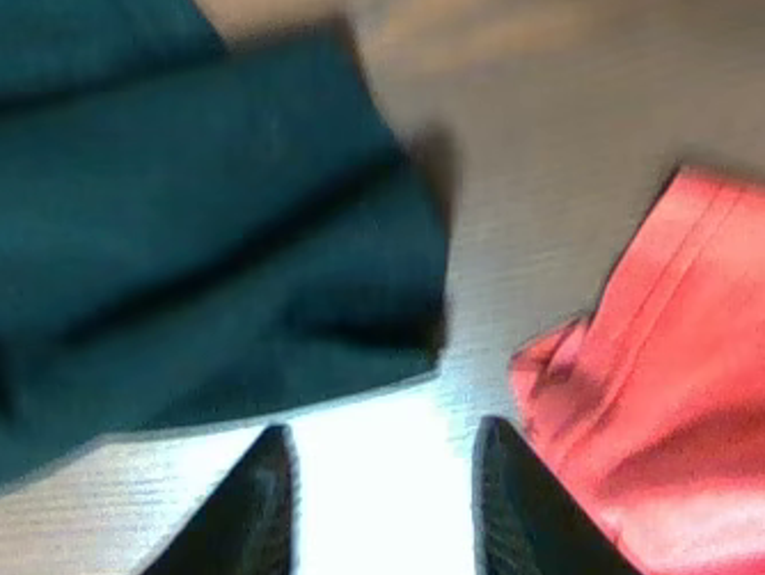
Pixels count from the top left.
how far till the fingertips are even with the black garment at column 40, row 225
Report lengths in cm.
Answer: About 15.8 centimetres.
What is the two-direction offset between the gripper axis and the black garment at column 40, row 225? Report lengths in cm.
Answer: 12.0 centimetres to the left, then 4.1 centimetres down.
